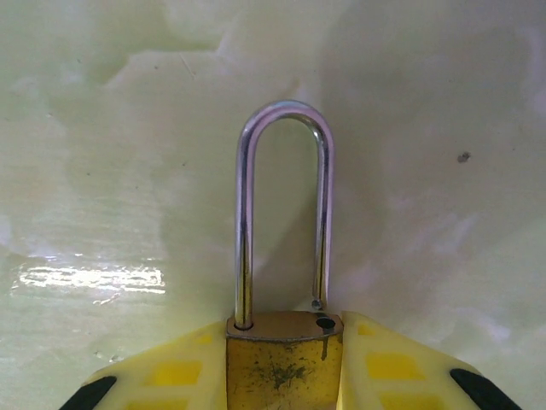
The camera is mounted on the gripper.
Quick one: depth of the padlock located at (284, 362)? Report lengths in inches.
3 inches

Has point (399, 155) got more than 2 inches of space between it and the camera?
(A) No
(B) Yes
B

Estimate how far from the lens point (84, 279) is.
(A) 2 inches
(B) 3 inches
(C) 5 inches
B

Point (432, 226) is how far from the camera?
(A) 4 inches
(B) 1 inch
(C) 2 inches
A

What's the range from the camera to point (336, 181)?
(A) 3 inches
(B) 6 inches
A

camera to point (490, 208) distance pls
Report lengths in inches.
4 inches

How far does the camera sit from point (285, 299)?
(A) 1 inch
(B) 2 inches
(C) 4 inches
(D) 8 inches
C

